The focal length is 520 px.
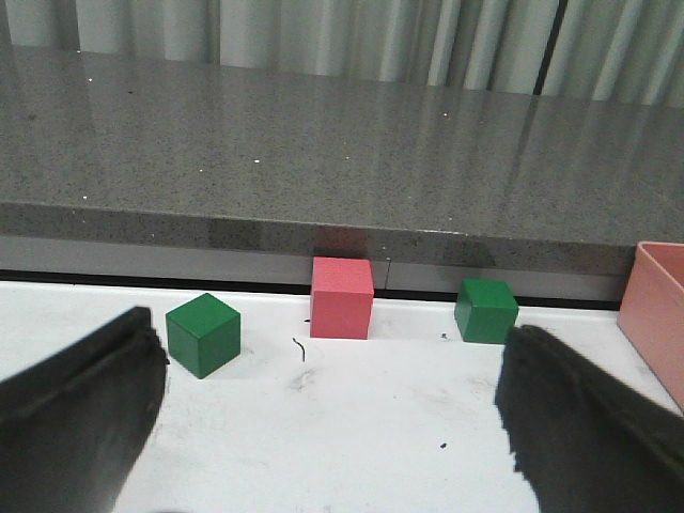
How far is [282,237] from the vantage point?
0.56m

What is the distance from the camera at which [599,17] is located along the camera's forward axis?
107.8cm

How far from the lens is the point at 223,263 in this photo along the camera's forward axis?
574 millimetres

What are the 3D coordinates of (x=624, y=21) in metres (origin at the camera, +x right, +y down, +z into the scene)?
(0.564, -0.422, 1.058)

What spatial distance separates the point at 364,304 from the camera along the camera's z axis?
514 millimetres

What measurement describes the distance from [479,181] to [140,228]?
41.8 centimetres

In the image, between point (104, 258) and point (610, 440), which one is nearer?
point (610, 440)

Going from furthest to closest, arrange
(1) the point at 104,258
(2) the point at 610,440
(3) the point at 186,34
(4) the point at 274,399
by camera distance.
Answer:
(3) the point at 186,34
(1) the point at 104,258
(4) the point at 274,399
(2) the point at 610,440

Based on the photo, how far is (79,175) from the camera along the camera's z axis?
1.927 feet

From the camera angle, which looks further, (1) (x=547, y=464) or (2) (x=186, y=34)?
(2) (x=186, y=34)

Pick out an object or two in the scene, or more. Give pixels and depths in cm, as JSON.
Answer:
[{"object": "worktop", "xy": [354, 426], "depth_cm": 44.5}, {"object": "red cube", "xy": [343, 297], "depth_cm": 50.9}]

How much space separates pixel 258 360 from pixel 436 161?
1.259ft

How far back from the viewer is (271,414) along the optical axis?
1.472ft

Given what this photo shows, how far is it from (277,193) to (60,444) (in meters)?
0.53

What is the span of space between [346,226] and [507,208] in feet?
0.67

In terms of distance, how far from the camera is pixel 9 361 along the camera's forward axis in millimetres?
471

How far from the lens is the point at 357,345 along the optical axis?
0.53 metres

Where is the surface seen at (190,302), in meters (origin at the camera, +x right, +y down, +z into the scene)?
(-0.141, 0.065, 0.488)
